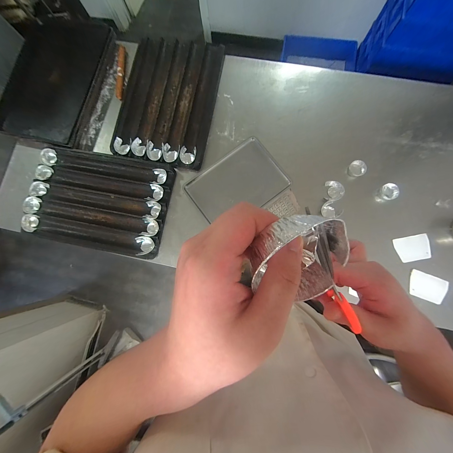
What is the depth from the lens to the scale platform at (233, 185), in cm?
71.1
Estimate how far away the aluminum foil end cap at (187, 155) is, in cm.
82.8
